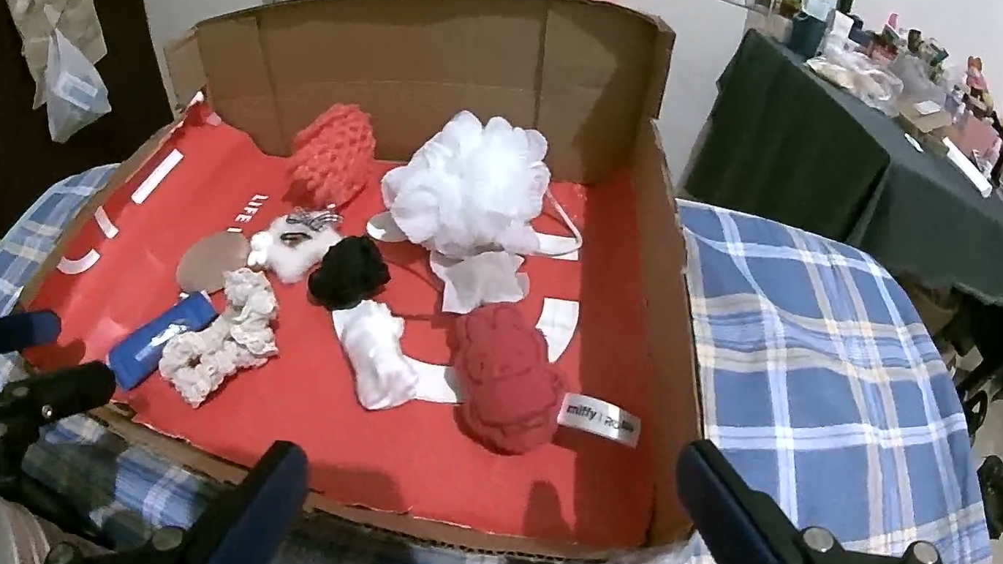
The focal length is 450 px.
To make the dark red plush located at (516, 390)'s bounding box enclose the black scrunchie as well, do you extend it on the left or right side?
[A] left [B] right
[A] left
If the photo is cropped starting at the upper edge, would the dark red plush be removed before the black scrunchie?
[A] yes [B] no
[B] no
